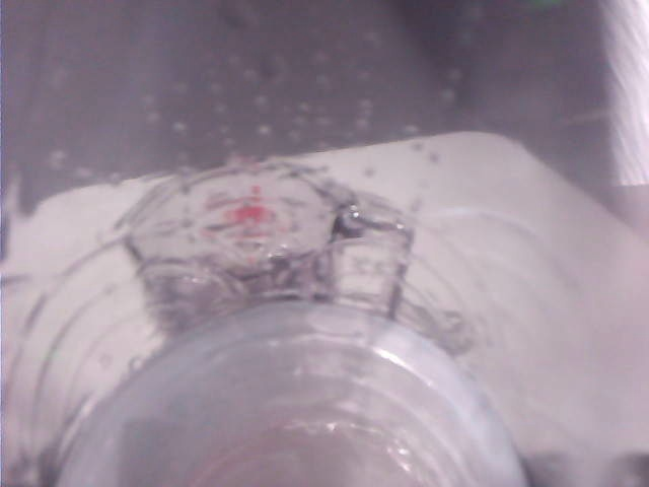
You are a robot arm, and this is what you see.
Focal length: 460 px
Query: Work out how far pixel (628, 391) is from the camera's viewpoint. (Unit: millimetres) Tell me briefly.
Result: Around 227 millimetres.
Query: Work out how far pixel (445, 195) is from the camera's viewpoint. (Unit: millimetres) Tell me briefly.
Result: Around 392 millimetres.
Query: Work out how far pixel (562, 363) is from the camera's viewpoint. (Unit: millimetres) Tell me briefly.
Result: Around 243 millimetres.
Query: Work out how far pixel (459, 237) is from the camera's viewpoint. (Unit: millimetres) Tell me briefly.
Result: Around 340 millimetres.
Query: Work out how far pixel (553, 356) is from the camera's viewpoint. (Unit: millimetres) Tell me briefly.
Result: Around 247 millimetres.
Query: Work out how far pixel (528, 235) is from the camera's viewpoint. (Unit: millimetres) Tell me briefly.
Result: Around 341 millimetres.
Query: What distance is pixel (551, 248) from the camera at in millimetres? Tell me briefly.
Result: Roughly 327 millimetres from the viewpoint.
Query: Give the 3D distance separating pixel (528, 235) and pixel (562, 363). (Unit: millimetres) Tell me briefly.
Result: Straight line: 122 millimetres.
